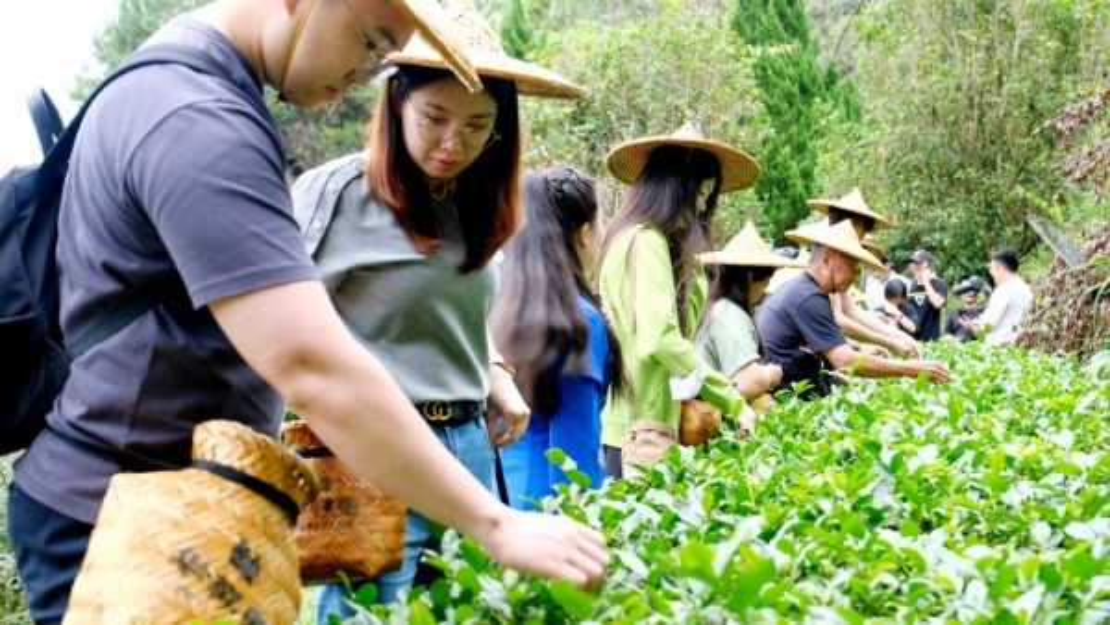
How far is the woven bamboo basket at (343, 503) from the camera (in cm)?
240.0
